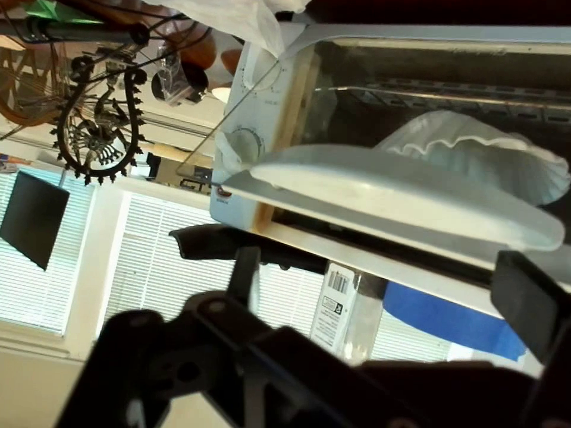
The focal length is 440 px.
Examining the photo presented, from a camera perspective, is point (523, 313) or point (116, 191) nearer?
point (523, 313)

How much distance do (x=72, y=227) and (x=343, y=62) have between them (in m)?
2.286

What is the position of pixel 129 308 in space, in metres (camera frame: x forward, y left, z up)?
(2.390, 0.849, -0.514)

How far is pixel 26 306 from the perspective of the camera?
2.331 m

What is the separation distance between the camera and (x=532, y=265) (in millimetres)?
141

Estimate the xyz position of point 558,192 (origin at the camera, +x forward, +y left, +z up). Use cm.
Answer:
(32.5, -20.5, 1.6)

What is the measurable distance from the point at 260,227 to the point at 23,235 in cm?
203.5

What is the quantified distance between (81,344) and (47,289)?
0.343 m

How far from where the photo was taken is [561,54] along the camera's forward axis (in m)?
0.280

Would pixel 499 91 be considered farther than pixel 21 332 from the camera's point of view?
No

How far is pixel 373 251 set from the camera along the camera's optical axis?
0.352m

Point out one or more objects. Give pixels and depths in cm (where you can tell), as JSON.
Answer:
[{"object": "jar", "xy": [364, 321], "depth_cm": 38.2}, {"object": "label", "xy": [327, 324]}]

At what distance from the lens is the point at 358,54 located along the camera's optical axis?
1.195ft

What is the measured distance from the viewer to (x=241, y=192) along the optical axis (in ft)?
1.174

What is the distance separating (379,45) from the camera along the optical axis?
1.113 feet

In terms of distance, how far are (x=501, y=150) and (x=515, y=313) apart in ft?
0.681

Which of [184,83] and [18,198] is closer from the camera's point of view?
[184,83]

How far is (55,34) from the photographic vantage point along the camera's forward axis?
21.47 inches
